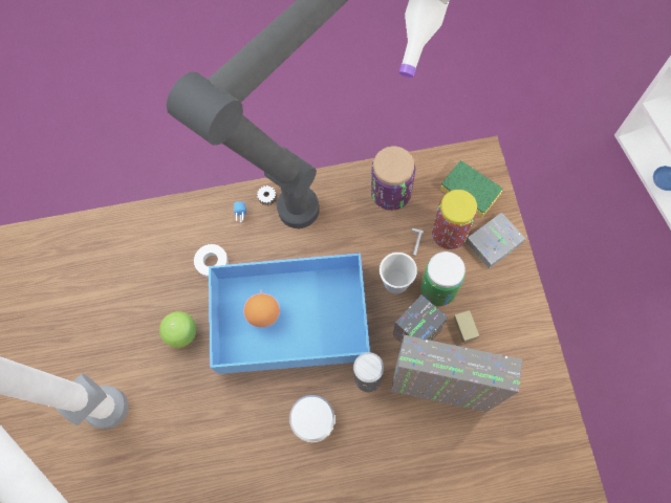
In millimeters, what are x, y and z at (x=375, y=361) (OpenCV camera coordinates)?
(71, 194, 1180)

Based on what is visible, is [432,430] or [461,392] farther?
[432,430]

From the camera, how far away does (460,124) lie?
219.8 cm

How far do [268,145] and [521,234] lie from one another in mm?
590

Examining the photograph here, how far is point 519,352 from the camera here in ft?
4.30

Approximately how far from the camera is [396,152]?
1316 millimetres

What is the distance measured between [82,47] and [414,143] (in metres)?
1.22

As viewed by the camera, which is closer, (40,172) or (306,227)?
(306,227)

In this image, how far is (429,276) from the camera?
123.5cm

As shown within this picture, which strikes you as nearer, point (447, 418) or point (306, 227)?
point (447, 418)

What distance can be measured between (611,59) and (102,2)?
1808mm

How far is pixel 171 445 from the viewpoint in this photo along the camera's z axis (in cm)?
127.5

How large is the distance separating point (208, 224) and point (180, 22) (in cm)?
125.0

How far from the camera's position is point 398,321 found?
4.009 ft

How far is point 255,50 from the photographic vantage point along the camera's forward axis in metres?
0.91

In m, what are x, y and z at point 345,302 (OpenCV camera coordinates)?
(0.020, 0.103, 1.354)

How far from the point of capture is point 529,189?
211.0 centimetres
